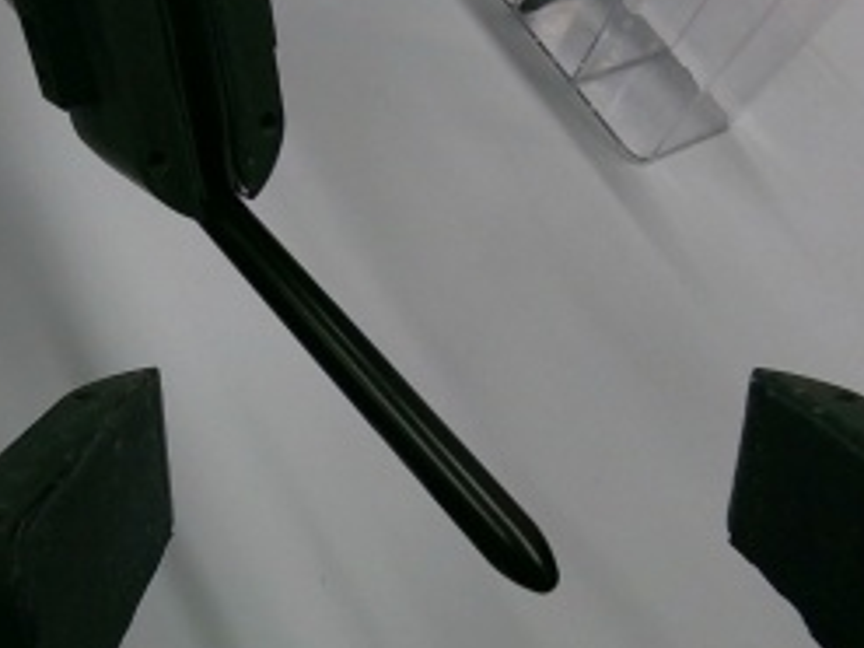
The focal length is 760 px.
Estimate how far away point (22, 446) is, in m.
0.076
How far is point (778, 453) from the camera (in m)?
0.086
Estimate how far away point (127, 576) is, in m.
0.084
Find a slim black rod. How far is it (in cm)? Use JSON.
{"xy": [473, 499], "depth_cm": 9.3}
